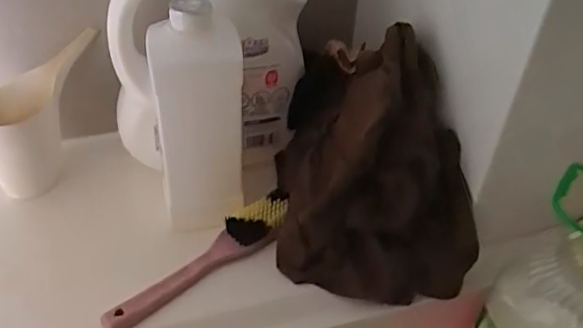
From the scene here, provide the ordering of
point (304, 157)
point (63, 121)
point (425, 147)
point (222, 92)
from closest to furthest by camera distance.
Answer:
point (222, 92) < point (425, 147) < point (304, 157) < point (63, 121)

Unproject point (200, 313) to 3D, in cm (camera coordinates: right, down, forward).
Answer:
(-8.1, 13.4, 49.2)

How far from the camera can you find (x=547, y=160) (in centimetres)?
49.5

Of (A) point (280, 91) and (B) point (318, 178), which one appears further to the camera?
(A) point (280, 91)

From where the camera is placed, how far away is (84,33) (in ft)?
1.861

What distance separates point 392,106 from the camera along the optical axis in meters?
0.483

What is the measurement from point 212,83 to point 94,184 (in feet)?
0.787

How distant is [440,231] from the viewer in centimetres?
52.1

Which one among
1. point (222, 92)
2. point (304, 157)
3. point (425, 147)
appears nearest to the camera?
point (222, 92)

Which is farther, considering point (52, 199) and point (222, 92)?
point (52, 199)

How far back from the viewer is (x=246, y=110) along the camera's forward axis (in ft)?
1.886

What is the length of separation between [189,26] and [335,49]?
203mm

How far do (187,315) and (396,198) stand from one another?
0.216 metres

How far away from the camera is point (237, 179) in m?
0.542

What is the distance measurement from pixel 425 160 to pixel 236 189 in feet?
0.604

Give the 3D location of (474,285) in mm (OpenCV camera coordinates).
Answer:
(178, 118, 556)

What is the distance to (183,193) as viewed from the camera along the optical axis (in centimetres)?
55.3

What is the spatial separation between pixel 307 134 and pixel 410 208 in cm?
13.3

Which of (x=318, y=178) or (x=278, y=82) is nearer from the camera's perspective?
(x=318, y=178)

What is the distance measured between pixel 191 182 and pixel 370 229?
7.10 inches

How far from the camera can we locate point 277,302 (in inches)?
20.09

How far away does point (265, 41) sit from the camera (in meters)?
0.536

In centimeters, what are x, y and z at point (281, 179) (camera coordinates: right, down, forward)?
(-1.1, 1.6, 57.6)
